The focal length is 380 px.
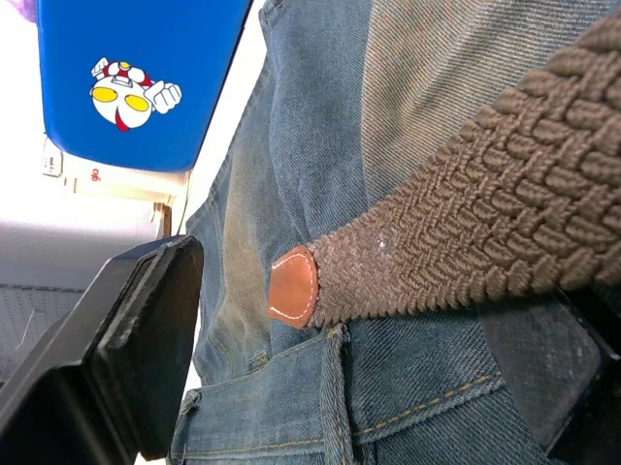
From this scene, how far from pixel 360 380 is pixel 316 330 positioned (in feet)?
0.072

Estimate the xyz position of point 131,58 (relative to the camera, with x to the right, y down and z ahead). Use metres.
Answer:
(-0.177, -0.169, 0.372)

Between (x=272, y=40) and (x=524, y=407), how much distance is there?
232 millimetres

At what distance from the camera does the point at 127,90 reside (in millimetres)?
398

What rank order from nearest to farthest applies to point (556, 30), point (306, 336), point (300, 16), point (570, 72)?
point (570, 72), point (556, 30), point (306, 336), point (300, 16)

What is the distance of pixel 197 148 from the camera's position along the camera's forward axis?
1.591ft

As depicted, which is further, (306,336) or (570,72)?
(306,336)

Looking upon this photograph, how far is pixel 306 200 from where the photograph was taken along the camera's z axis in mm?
146

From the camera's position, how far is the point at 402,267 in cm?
9.2

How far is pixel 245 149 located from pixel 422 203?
0.682 ft

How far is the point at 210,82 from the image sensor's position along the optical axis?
16.18 inches

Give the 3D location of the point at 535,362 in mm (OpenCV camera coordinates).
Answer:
(41, 25, 68)

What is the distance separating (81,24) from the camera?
0.337 m

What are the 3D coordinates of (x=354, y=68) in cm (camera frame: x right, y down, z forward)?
(1.7, -6.3, 14.7)

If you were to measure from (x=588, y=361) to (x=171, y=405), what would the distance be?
0.240ft

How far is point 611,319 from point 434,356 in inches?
1.84

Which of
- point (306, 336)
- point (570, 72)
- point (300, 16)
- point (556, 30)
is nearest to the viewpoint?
point (570, 72)

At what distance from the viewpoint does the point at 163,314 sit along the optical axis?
6.8 cm

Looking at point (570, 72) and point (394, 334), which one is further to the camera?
point (394, 334)

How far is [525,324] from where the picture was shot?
6.9cm

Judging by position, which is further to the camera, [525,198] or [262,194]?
[262,194]

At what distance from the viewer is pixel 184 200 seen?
544mm
